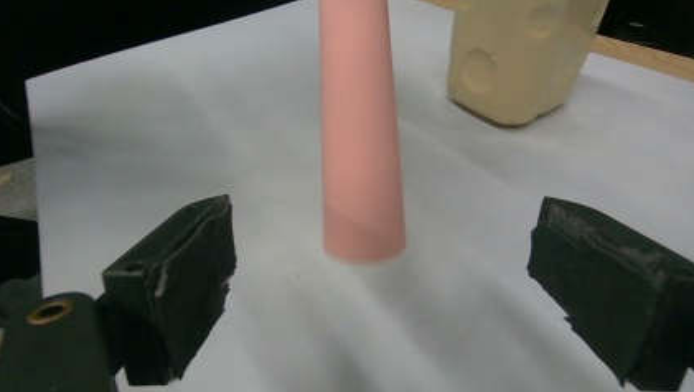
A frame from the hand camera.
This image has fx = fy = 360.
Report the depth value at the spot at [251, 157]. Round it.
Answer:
0.29 meters
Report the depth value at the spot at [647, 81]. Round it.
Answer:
0.32 meters
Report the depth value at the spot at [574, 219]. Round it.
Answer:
0.08 meters
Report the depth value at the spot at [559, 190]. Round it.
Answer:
0.23 meters
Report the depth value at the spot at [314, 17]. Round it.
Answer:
0.50 meters
